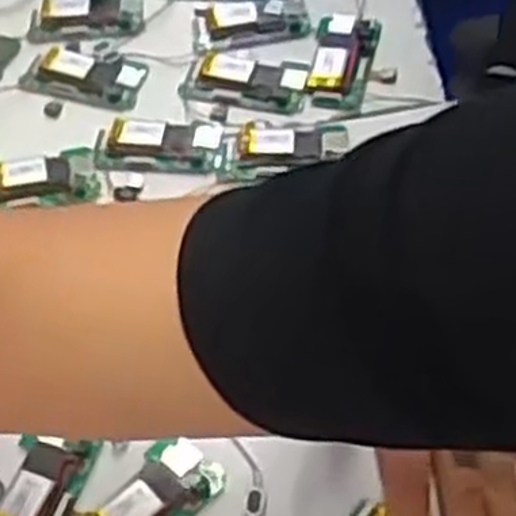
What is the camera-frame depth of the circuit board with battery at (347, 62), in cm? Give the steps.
Edges: (352, 15), (332, 109)
Actual span across the view ~ 5.7 cm
Span in pixels = sqrt((352 - 332)**2 + (109 - 15)**2) = 96 px
Focal length ~ 1030 px
Distance = focal length * actual span / span in pixels = 1030 * 5.7 / 96 = 61.2 cm
